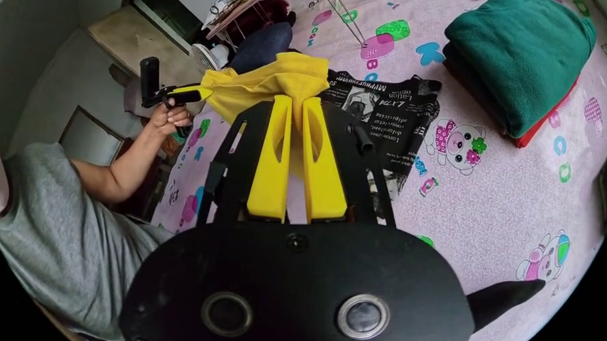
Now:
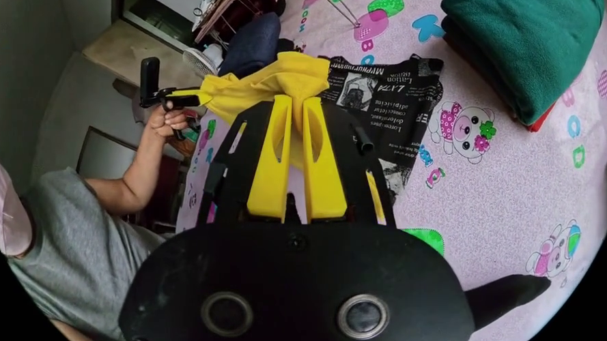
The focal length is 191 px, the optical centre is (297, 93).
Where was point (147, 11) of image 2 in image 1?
[157, 3]
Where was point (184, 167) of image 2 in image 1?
[164, 165]
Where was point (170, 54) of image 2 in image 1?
[172, 50]
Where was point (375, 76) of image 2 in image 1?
[377, 91]
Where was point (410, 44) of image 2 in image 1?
[412, 67]
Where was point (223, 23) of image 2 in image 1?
[234, 26]
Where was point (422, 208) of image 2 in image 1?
[415, 215]
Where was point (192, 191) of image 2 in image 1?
[174, 187]
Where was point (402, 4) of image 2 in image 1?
[408, 31]
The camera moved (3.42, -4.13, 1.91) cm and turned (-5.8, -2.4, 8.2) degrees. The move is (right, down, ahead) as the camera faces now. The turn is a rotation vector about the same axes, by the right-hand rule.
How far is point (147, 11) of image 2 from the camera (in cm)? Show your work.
Match in image 1: (157, 3)
Lens distortion: too large to triangulate
Depth by eye ≈ 170.4 cm
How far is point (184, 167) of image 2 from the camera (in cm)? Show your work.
Match in image 1: (164, 165)
Lens distortion: too large to triangulate
Depth by eye ≈ 275.4 cm
